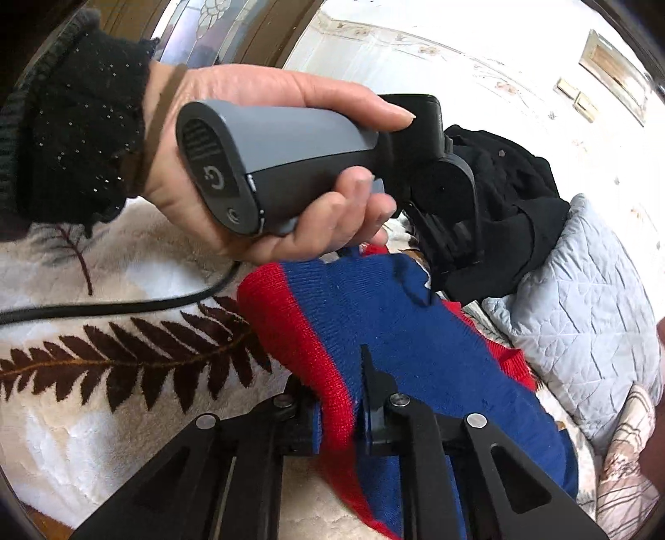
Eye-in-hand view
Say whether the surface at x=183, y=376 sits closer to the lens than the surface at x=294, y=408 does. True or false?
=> false
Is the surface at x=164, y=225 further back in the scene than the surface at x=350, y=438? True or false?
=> true
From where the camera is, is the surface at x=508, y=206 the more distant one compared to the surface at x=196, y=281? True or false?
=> true
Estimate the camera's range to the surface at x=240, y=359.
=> around 5.0 inches
